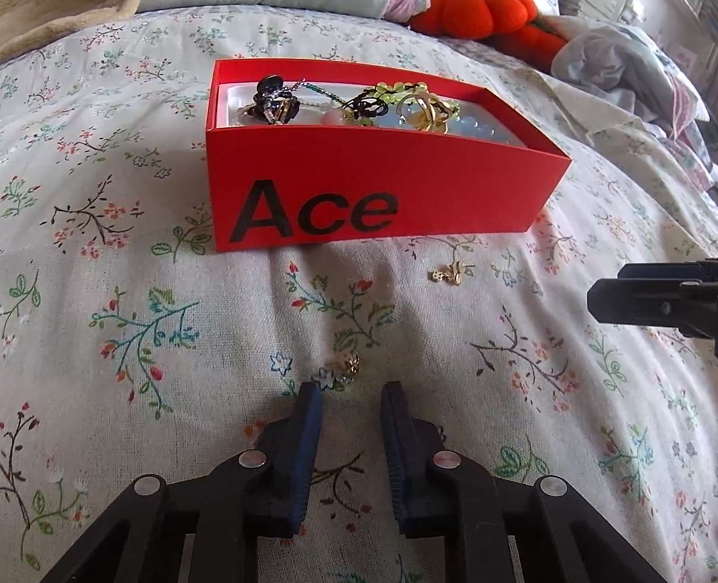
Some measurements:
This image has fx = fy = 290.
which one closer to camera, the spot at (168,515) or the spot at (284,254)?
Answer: The spot at (168,515).
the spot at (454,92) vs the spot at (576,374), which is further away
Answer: The spot at (454,92).
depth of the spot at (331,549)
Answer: 0.08 m.
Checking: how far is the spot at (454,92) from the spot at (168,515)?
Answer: 0.26 m.
